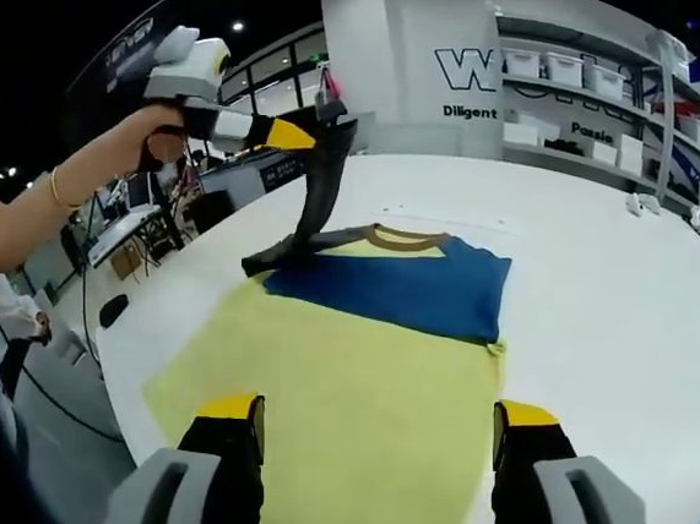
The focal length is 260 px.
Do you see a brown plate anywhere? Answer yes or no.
No.

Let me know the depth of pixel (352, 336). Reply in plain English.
Close to 257 mm.

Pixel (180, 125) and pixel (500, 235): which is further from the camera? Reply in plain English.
That's pixel (500, 235).

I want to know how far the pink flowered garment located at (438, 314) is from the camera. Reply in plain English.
This image doesn't seem to have a pink flowered garment in it.

